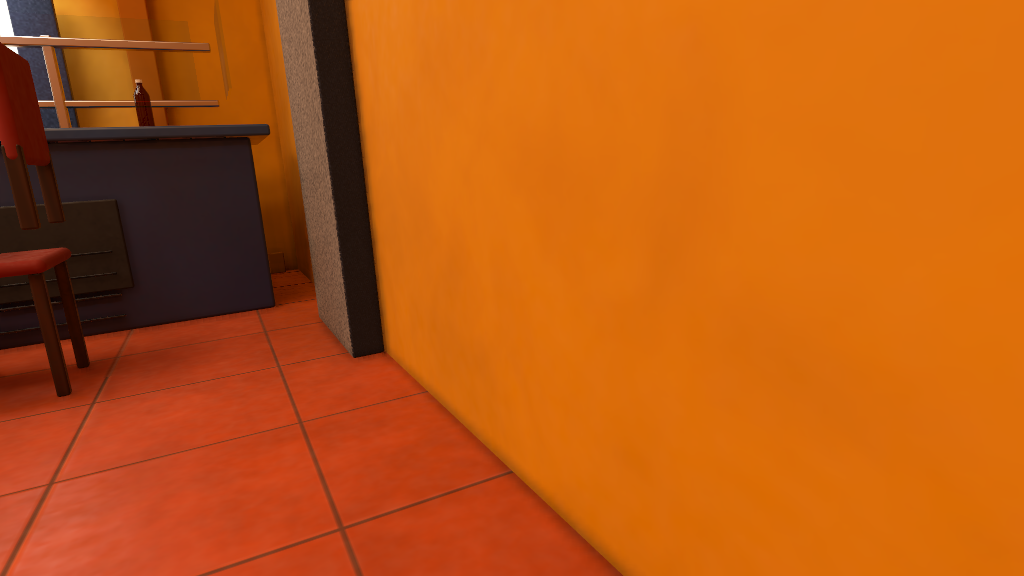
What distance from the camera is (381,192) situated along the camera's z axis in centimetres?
200.7

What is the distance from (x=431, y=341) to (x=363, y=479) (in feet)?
1.666

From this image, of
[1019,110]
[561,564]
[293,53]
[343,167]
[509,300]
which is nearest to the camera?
[1019,110]

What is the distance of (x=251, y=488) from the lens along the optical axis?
1347 mm

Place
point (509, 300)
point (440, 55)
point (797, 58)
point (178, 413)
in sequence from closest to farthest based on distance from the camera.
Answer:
point (797, 58) < point (509, 300) < point (440, 55) < point (178, 413)

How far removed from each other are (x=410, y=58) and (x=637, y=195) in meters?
0.994

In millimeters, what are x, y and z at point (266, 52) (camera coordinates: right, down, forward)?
(-1830, -1756, 4221)

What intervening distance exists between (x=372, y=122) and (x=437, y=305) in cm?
75.3

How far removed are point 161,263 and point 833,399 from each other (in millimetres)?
3202

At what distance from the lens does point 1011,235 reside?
434 millimetres

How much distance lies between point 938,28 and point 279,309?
10.547 ft

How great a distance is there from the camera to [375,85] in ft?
6.142

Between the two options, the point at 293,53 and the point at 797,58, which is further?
the point at 293,53

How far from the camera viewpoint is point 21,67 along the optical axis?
2.029m

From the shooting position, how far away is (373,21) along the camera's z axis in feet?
5.856

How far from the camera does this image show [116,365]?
2.357 meters

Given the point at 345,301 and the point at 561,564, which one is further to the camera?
the point at 345,301

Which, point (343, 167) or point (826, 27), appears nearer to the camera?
point (826, 27)

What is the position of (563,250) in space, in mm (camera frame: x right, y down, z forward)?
(91, -66, 1002)

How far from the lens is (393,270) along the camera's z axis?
79.65 inches

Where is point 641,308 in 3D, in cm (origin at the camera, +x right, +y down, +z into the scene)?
(19.1, 3.0, 83.7)

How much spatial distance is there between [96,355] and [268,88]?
2.510 meters

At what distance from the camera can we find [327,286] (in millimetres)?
2540
